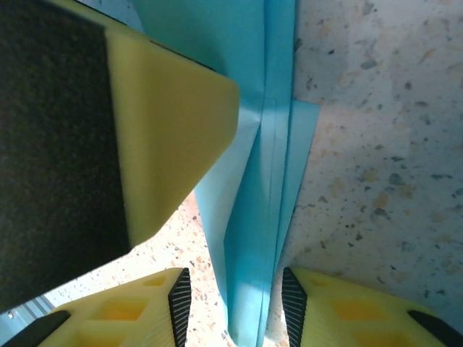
**Question:** Work out where to send the fingers, relative to themselves, to reach the slim light-blue paper plane at pixel (252,217). Give it in cm. Return JSON. Use signs: + is right and down and forward.
**Answer:** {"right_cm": 0.5, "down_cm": -2.0, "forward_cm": 0.9}

